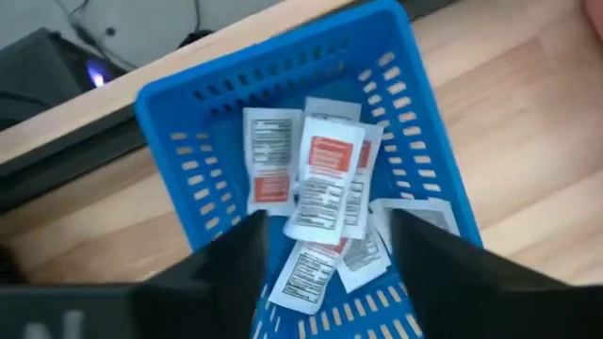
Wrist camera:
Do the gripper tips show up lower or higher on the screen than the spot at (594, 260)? Higher
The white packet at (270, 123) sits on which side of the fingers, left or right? Left
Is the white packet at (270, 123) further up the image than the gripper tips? Yes
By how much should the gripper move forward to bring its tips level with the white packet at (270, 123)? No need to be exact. 3 in
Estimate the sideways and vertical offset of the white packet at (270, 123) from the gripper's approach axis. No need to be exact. Left: 1 in, up: 1 in
